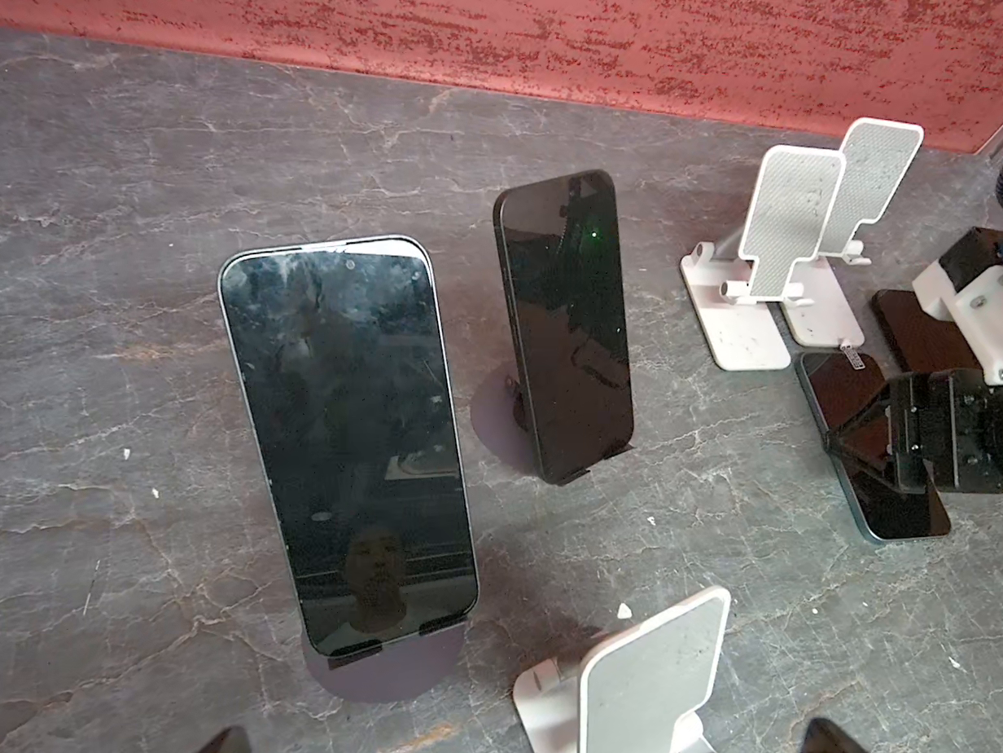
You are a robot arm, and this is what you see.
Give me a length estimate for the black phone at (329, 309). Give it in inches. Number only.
5.7
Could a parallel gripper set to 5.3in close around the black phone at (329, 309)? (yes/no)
yes
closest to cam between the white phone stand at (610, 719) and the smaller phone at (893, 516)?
white phone stand
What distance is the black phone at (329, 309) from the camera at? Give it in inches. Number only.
7.5
